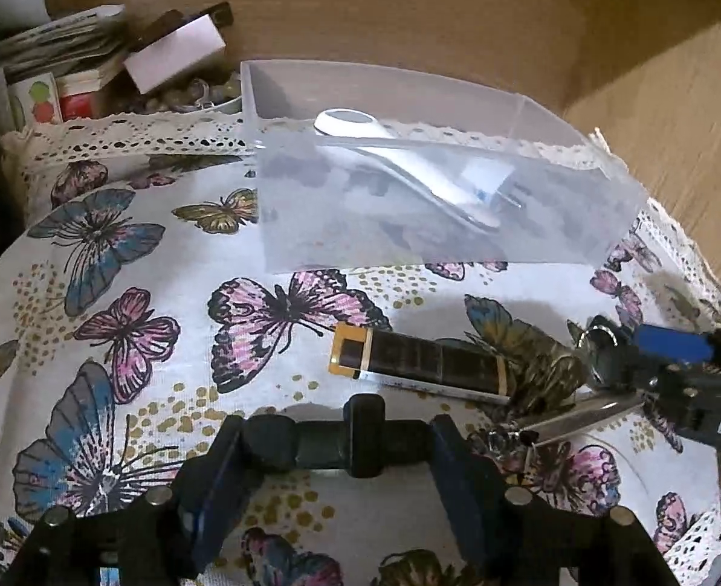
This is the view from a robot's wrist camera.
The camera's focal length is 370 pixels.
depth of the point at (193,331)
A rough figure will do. roughly 6 inches
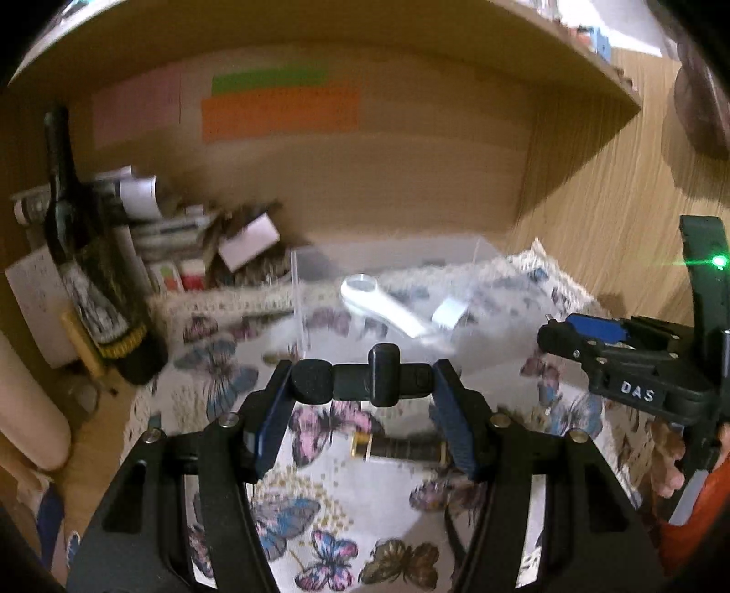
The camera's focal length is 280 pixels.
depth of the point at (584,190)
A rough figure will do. roughly 12 inches
